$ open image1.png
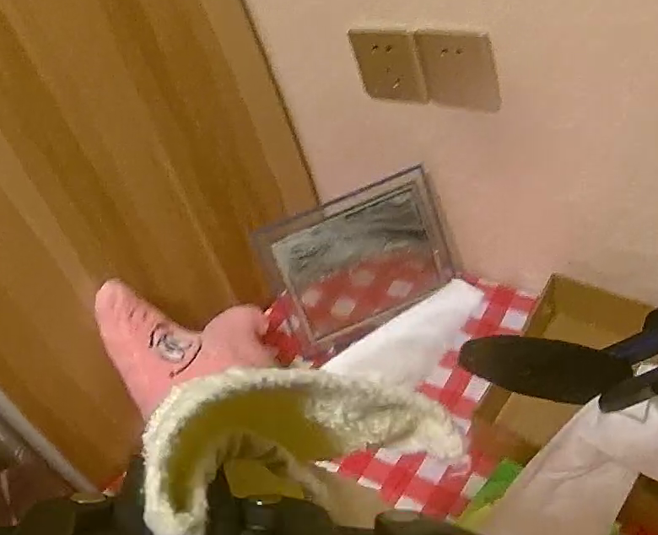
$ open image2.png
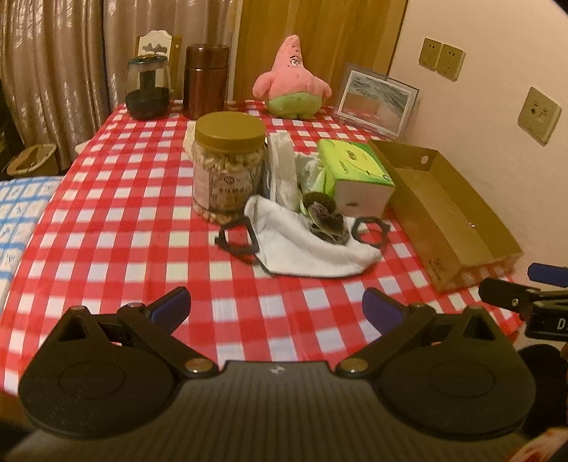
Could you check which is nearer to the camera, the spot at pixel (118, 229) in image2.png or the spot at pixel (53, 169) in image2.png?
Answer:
the spot at pixel (118, 229) in image2.png
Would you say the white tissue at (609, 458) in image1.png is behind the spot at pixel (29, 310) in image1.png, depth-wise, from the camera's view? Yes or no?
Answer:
no
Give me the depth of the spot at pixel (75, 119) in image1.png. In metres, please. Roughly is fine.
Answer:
roughly 0.59 metres
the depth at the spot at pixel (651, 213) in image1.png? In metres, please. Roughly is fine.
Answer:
roughly 0.61 metres
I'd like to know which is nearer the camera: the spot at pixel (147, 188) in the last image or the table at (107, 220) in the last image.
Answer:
the table at (107, 220) in the last image
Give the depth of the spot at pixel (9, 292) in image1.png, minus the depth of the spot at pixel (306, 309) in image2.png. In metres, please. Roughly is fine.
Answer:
0.27 metres
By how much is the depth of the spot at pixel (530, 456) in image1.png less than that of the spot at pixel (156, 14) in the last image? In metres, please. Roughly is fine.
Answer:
0.46 metres
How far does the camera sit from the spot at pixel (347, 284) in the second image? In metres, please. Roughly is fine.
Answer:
roughly 0.33 metres
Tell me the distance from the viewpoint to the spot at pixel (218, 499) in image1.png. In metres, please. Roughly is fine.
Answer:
roughly 0.10 metres
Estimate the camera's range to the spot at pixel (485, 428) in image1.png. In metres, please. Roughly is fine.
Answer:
roughly 0.60 metres
